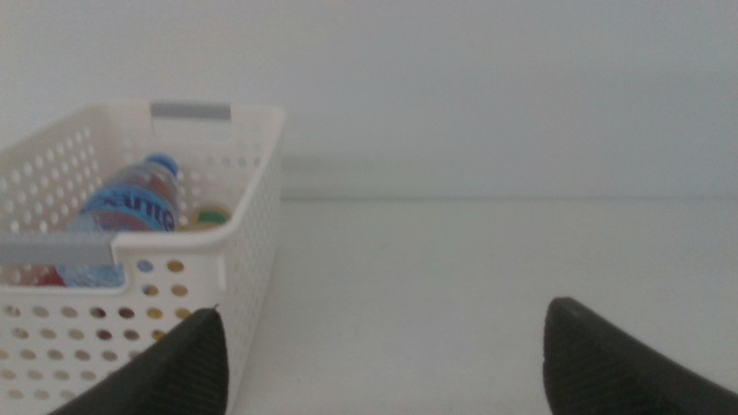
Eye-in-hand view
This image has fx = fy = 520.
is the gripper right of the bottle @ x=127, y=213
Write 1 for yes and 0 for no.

1

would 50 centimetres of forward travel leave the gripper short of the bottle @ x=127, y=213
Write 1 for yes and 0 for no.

0

